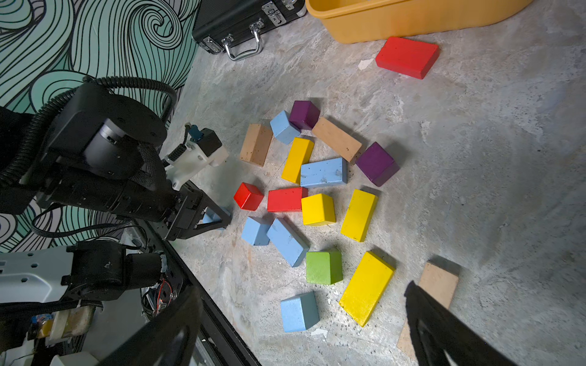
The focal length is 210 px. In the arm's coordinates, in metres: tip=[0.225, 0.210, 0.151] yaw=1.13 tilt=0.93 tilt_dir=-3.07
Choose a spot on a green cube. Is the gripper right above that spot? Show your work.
Green cube: pixel (322, 262)
Spot straight below the gripper: (373, 274)
Gap right in the picture ≈ -0.049 m
Gap up in the picture ≈ 0.009 m
Picture right, in the arm's axes = (cos(yaw), sin(yaw)) = (cos(1.13), sin(1.13)) = (0.427, 0.904)
Picture up, in the arm's axes = (-sin(yaw), cos(yaw)) = (-0.904, 0.427)
Move = gap right · picture right + gap up · picture up = -0.049 · (0.427, 0.904) + 0.009 · (-0.904, 0.427) = (-0.029, -0.040) m
Goal = tip + move = (0.225, 0.210) + (-0.029, -0.040) = (0.196, 0.170) m
Distance to move = √((-0.029)² + (-0.040)²) = 0.049 m
Lined up (within 0.02 m)? 0.049 ≥ 0.02, so no
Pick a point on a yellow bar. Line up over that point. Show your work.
Yellow bar: pixel (302, 148)
Spot straight below the gripper: (373, 274)
Gap right in the picture ≈ -0.082 m
Gap up in the picture ≈ 0.147 m
Picture right, in the arm's axes = (cos(yaw), sin(yaw)) = (cos(1.13), sin(1.13)) = (0.427, 0.904)
Picture up, in the arm's axes = (-sin(yaw), cos(yaw)) = (-0.904, 0.427)
Move = gap right · picture right + gap up · picture up = -0.082 · (0.427, 0.904) + 0.147 · (-0.904, 0.427) = (-0.168, -0.011) m
Goal = tip + move = (0.225, 0.210) + (-0.168, -0.011) = (0.057, 0.199) m
Distance to move = √((-0.168)² + (-0.011)²) = 0.168 m
Lined up before moving (within 0.02 m)? 0.168 ≥ 0.02, so no
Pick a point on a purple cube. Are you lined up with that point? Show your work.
Purple cube: pixel (377, 164)
Spot straight below the gripper: (373, 274)
Gap right in the picture ≈ 0.017 m
Gap up in the picture ≈ 0.099 m
Picture right, in the arm's axes = (cos(yaw), sin(yaw)) = (cos(1.13), sin(1.13)) = (0.427, 0.904)
Picture up, in the arm's axes = (-sin(yaw), cos(yaw)) = (-0.904, 0.427)
Move = gap right · picture right + gap up · picture up = 0.017 · (0.427, 0.904) + 0.099 · (-0.904, 0.427) = (-0.082, 0.058) m
Goal = tip + move = (0.225, 0.210) + (-0.082, 0.058) = (0.143, 0.268) m
Distance to move = √((-0.082)² + 0.058²) = 0.100 m
Lined up (within 0.02 m)? 0.100 ≥ 0.02, so no
